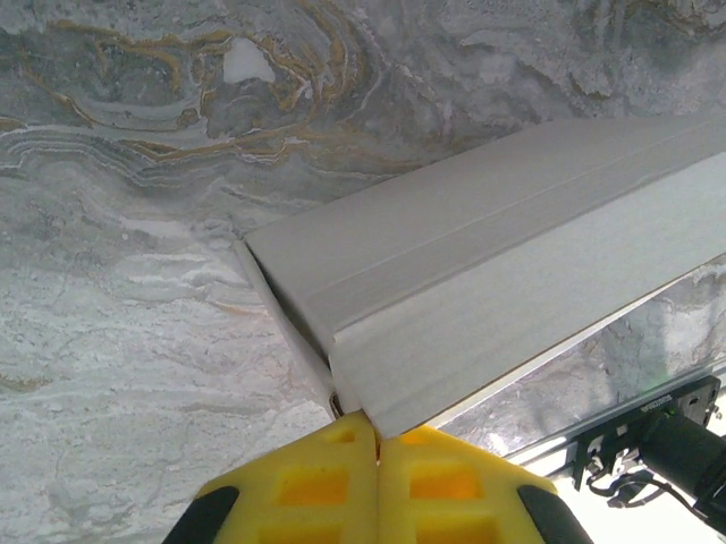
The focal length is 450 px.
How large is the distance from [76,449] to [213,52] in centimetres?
19.2

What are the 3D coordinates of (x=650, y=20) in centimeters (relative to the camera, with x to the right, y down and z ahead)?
(17.6, -15.7, 27.5)

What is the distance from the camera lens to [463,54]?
228 millimetres

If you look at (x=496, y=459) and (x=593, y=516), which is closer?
(x=496, y=459)

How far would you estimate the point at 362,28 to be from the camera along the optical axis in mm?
202

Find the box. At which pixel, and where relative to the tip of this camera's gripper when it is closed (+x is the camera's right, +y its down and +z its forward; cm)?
(511,260), offset (3.1, -3.8, 0.9)

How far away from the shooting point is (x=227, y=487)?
2.48 inches

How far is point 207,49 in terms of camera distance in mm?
179

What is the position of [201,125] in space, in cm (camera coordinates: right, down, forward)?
(-7.1, -6.2, 18.7)

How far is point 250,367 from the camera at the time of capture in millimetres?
235

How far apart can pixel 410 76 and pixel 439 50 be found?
0.068 feet

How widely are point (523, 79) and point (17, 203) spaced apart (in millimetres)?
250

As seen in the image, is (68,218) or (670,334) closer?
(68,218)

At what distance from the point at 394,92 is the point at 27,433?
232mm

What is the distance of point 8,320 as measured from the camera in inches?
7.10

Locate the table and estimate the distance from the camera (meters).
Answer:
(136, 340), 0.205 meters

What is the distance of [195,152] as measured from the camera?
0.623 ft

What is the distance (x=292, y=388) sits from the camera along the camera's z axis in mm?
250

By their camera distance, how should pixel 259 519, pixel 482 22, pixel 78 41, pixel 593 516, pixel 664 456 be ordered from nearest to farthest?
pixel 259 519
pixel 78 41
pixel 482 22
pixel 664 456
pixel 593 516
